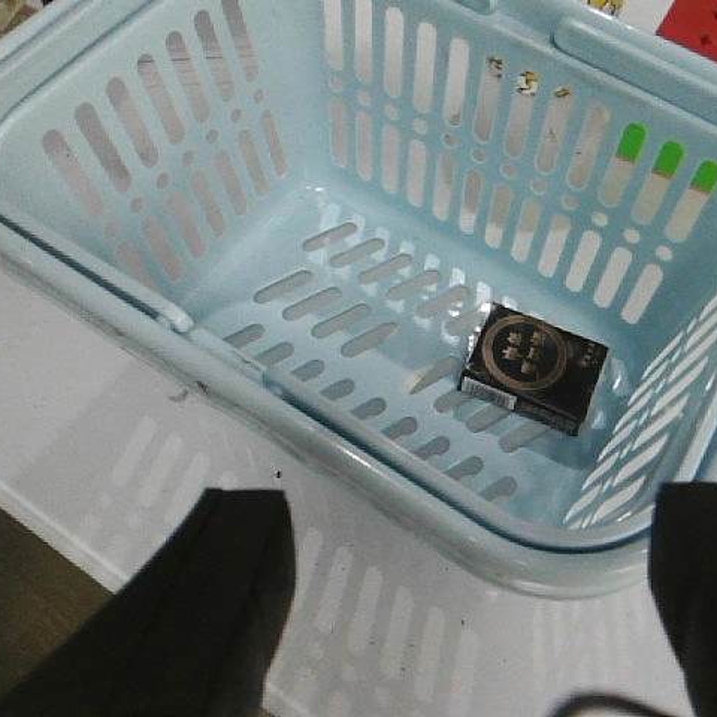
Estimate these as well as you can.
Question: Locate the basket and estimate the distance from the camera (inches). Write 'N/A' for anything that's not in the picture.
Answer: (120, 299), 9.8 inches

